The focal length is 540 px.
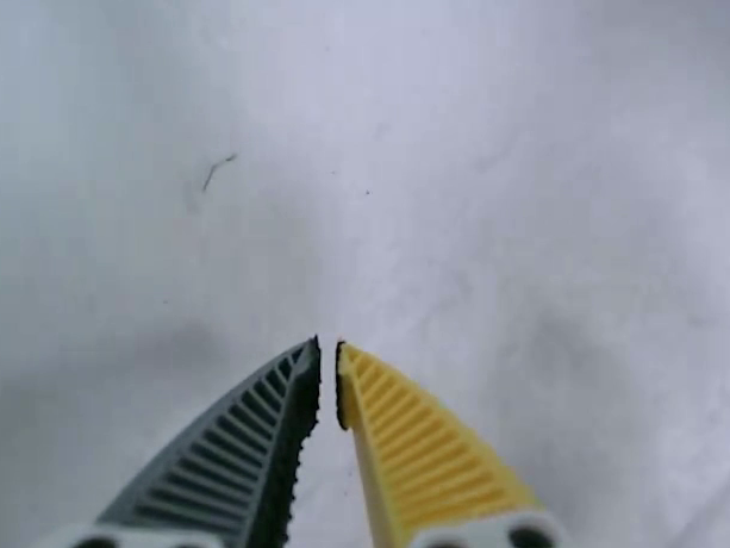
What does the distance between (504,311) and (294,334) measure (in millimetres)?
66

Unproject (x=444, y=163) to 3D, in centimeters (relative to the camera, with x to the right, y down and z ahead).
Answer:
(2.6, -3.6, 17.5)

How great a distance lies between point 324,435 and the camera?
0.496 feet

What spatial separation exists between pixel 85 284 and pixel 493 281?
0.12 meters

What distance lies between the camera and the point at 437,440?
9.6 centimetres

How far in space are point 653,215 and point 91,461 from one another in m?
0.19

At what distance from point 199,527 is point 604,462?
0.13 m

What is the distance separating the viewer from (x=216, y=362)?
15.0 centimetres

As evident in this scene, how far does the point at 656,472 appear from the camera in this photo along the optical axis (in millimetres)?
167

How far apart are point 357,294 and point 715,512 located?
0.431 feet

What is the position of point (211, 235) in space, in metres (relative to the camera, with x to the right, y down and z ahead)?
(-0.045, -0.011, 0.157)

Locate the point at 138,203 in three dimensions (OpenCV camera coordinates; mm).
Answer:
(-65, -20, 155)

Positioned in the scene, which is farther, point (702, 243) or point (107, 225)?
point (702, 243)

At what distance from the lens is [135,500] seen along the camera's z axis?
0.08 m

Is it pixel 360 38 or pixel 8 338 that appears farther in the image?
pixel 360 38

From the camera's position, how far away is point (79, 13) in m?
0.16

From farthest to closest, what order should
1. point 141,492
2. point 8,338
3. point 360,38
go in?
1. point 360,38
2. point 8,338
3. point 141,492

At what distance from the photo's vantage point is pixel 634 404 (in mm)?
170

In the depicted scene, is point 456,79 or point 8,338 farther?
point 456,79

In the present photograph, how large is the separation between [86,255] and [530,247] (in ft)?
0.44

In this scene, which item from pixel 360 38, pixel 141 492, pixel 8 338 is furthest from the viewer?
pixel 360 38

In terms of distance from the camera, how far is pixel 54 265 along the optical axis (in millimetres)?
147

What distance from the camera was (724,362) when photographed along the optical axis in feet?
0.59
